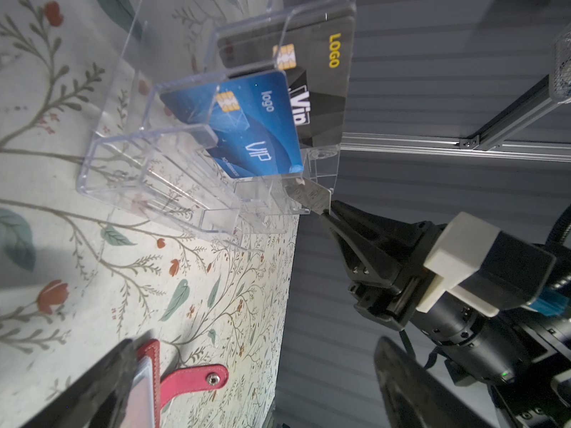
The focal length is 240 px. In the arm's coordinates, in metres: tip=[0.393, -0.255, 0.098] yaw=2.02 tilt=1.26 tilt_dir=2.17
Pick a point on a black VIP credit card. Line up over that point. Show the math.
Black VIP credit card: at (314, 58)
Going straight down, the gripper lands at: (102, 307)
Error right in the image ≈ 0.050 m
Error up in the image ≈ 0.104 m
Image right, in the arm's axes = (cos(yaw), sin(yaw)) = (cos(2.02), sin(2.02)) = (-0.434, 0.901)
Image up, in the arm's axes = (-sin(yaw), cos(yaw)) = (-0.901, -0.434)
Move = error right * image right + error up * image up = 0.050 * (-0.434, 0.901) + 0.104 * (-0.901, -0.434) = (-0.115, 0.000) m
Goal = tip + move = (0.393, -0.255) + (-0.115, 0.000) = (0.278, -0.255) m
Distance to move = sqrt((-0.115)^2 + 0.000^2) = 0.115 m
Lined up to begin with (within 0.02 m)? 0.115 >= 0.02, so no
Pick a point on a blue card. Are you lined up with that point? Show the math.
Blue card: at (250, 121)
Going straight down, the gripper lands at: (102, 307)
Error right in the image ≈ 0.046 m
Error up in the image ≈ 0.081 m
Image right, in the arm's axes = (cos(yaw), sin(yaw)) = (cos(2.02), sin(2.02)) = (-0.434, 0.901)
Image up, in the arm's axes = (-sin(yaw), cos(yaw)) = (-0.901, -0.434)
Move = error right * image right + error up * image up = 0.046 * (-0.434, 0.901) + 0.081 * (-0.901, -0.434) = (-0.093, 0.006) m
Goal = tip + move = (0.393, -0.255) + (-0.093, 0.006) = (0.300, -0.249) m
Distance to move = sqrt((-0.093)^2 + 0.006^2) = 0.093 m
Lined up (within 0.02 m)? 0.093 >= 0.02, so no
